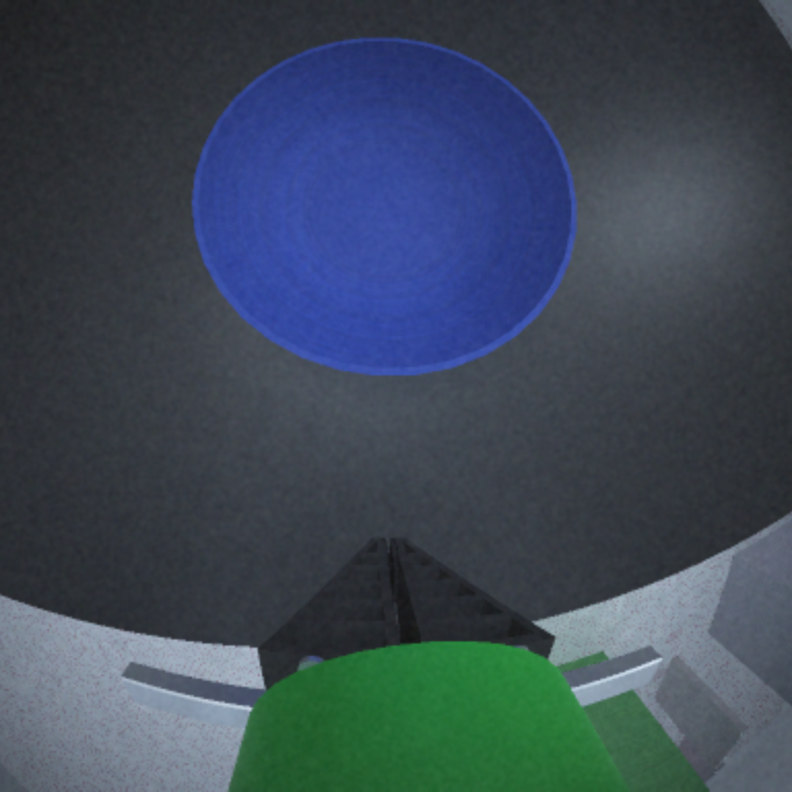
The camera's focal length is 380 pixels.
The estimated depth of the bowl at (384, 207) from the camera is 17.9 centimetres.
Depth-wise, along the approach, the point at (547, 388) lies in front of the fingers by 7.5 centimetres.
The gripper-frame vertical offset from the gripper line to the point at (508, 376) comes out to 5.5 centimetres up.
